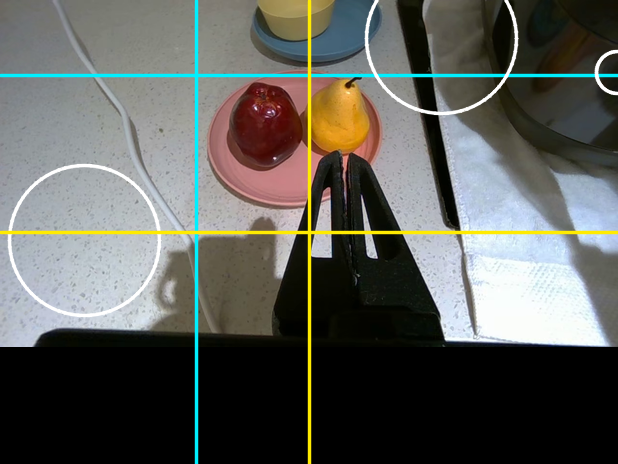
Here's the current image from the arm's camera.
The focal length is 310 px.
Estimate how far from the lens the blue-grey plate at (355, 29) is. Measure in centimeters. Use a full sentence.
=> The blue-grey plate at (355, 29) has a depth from the camera of 47.6 cm.
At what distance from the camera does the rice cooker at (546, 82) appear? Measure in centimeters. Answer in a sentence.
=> The camera's distance to the rice cooker at (546, 82) comes out to 27.6 cm.
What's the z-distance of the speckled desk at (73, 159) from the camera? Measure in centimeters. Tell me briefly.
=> The speckled desk at (73, 159) sits 35.1 cm from the camera.
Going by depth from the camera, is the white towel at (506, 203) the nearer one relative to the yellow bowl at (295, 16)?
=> yes
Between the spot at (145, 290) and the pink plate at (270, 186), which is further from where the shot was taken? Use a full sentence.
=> Of the pink plate at (270, 186) and the spot at (145, 290), the one sitting further away is the pink plate at (270, 186).
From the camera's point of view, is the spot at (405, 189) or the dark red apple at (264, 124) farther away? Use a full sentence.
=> When the dark red apple at (264, 124) and the spot at (405, 189) are compared by camera distance, the farther is the spot at (405, 189).
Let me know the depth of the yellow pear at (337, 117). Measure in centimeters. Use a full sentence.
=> The camera depth at the yellow pear at (337, 117) is 30.2 cm.
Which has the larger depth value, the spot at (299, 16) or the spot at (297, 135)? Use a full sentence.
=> Of the spot at (299, 16) and the spot at (297, 135), the one sitting further away is the spot at (299, 16).
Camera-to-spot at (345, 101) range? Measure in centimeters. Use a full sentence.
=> Looking through the camera, the spot at (345, 101) is about 29.2 cm away.
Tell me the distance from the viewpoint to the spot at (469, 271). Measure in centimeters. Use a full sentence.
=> Looking through the camera, the spot at (469, 271) is about 28.0 cm away.
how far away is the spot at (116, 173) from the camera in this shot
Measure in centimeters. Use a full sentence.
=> Looking through the camera, the spot at (116, 173) is about 34.1 cm away.
